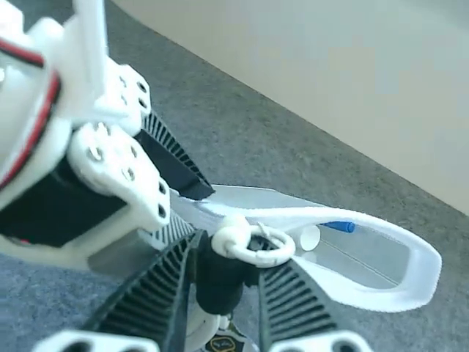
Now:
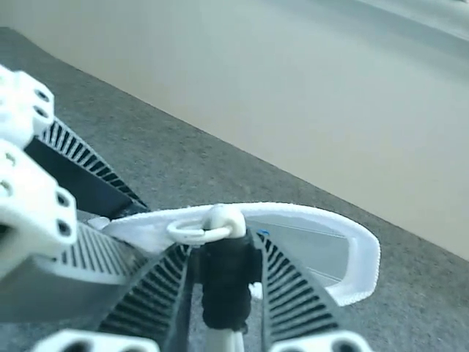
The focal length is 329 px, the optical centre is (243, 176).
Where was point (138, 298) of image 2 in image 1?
on the gripper
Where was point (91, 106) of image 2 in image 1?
[167, 70]
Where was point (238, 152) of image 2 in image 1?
[301, 123]
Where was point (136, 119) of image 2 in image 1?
[207, 85]
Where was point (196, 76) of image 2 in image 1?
[267, 43]
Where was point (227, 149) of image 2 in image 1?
[290, 119]
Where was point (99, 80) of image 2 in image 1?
[173, 43]
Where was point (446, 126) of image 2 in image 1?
out of view
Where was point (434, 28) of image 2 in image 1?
out of view
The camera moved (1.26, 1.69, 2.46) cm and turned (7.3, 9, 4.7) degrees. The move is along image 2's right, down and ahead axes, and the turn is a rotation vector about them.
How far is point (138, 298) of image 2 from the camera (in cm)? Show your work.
Match in image 1: it moves with the camera, so can't triangulate
Depth by eye ≈ 8.6 cm
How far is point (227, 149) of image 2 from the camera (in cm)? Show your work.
Match in image 1: (290, 119)
Lens distortion: small
Corrected for the turn = (290, 119) rotated by (-7.3, -9, -4.7) degrees = (235, 160)
Parallax in y = 160 - 149 = 11 px
Pixels from centre = 160 - 176 = -16 px
Depth = (focal length · move down - pixels from centre · move ahead) / parallax = (329 · 1.69 - (-16) · 2.46) / 11 = (556.01 - (-39.36)) / 11 = 595.37 / 11 = 54.1 cm
